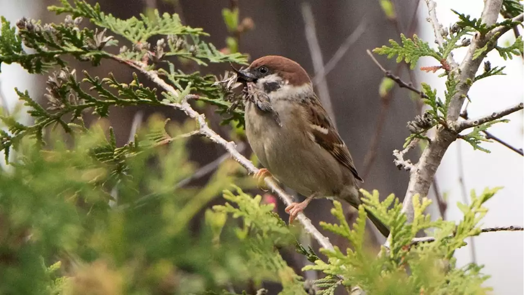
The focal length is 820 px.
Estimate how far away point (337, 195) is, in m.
0.486
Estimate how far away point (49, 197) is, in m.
0.245
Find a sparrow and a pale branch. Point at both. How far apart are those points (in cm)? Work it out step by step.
Sparrow: at (297, 136), depth ≈ 45.8 cm
Pale branch: at (224, 144), depth ≈ 37.7 cm
Gap in the image plane ≈ 3.7 cm
Depth gap = 45.8 - 37.7 = 8.1 cm
Total distance = √(gap in the image plane² + depth gap²) = √(3.7² + 8.1²) = 8.9 cm
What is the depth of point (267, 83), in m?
0.462
